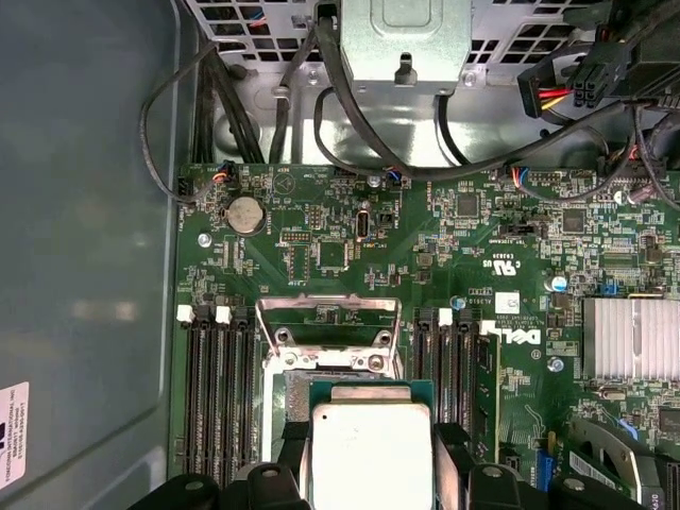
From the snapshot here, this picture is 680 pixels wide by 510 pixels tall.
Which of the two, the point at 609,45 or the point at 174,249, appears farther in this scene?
the point at 174,249

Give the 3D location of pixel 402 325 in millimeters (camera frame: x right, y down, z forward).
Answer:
(34, 36, 231)

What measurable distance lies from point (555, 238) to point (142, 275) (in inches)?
8.60

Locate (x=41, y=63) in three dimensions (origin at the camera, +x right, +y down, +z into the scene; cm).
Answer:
(-9.8, -6.5, 13.7)

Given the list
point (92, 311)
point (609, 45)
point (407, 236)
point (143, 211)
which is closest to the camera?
point (609, 45)

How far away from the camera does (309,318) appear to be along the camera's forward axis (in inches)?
9.18

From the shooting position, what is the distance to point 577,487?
9.7cm

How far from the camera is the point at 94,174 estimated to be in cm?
16.6

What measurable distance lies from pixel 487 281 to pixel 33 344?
0.673 feet

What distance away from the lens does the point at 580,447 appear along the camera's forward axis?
19.3 cm

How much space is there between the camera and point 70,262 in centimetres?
15.4

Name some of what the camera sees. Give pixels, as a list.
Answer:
- cpu cover (330, 302)

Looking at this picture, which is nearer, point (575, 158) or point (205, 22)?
point (205, 22)

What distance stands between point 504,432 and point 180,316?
18.4cm

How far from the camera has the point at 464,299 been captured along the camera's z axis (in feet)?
0.76

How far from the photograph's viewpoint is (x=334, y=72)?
164 mm

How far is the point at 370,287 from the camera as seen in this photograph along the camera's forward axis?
0.23 metres
